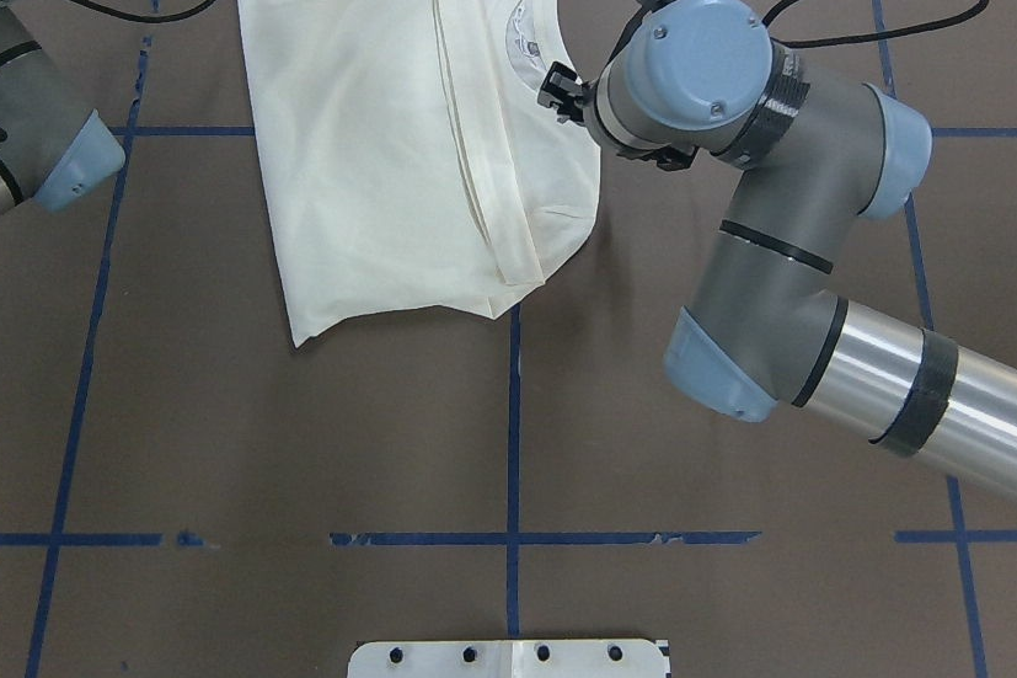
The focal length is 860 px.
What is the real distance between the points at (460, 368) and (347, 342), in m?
0.111
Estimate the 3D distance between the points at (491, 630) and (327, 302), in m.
0.323
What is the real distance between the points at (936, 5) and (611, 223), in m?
0.451
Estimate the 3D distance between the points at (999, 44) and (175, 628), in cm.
99.8
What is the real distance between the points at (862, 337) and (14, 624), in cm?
72.8
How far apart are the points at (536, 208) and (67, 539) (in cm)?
51.7
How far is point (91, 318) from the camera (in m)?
0.823
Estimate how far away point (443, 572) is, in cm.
74.7
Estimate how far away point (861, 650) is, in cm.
73.0
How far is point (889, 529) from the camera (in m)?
0.762
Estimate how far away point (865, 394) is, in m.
0.512
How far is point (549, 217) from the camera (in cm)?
85.9
